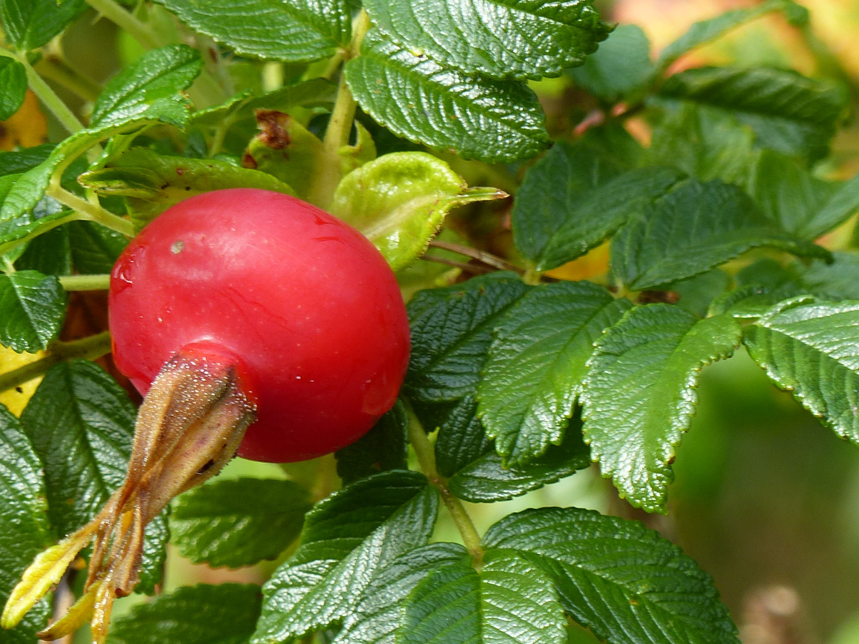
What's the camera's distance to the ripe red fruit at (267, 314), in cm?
About 12.0 centimetres.
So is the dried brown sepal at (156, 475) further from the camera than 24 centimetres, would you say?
no
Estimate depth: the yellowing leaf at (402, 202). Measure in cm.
Roughly 13.4 centimetres.
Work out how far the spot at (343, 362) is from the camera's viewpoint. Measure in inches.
It's 4.8 inches away.
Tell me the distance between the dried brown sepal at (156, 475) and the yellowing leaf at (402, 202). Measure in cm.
Roughly 3.5 centimetres.
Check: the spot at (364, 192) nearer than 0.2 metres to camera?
yes
